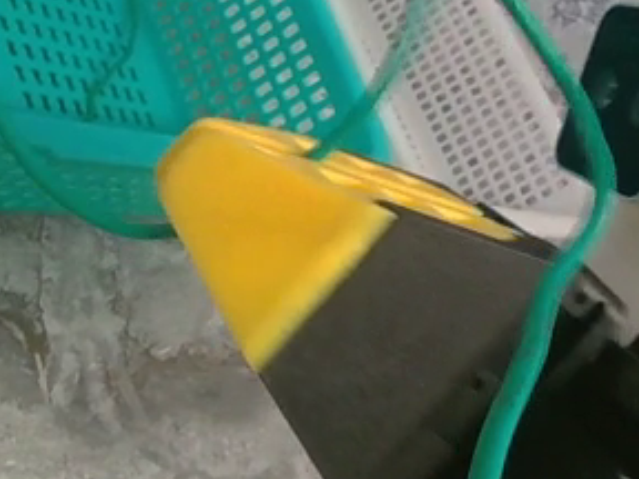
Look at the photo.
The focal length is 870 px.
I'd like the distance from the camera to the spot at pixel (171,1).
About 20.5 inches.
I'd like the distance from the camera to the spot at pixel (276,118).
About 18.7 inches.
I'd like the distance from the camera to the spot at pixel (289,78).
About 18.7 inches.
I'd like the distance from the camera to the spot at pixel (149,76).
About 20.0 inches.
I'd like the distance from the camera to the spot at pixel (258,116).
About 18.9 inches.
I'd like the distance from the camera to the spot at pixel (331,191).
About 5.8 inches.
